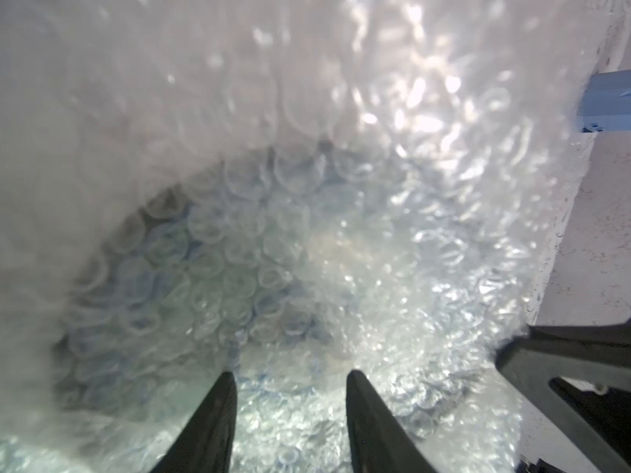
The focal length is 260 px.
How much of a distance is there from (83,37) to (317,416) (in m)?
0.15

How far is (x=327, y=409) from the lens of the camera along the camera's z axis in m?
0.13

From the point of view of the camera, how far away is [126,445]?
85 millimetres

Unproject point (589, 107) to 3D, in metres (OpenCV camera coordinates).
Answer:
(0.290, -0.129, 0.301)

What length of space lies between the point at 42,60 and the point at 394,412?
19.4cm

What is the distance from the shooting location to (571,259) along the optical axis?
51.3 cm

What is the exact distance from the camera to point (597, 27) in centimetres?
23.7

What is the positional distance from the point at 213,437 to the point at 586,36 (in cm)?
35.2

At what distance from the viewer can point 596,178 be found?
47.1 centimetres

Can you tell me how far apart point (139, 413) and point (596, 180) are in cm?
66.7

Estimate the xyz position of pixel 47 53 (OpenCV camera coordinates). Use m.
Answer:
(-0.058, -0.037, 0.053)

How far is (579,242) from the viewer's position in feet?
1.64

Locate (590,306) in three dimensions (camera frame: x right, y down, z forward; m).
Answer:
(0.489, 0.117, 0.506)

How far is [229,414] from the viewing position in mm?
77

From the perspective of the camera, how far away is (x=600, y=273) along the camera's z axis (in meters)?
0.49

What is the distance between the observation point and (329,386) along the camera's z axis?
0.13 m
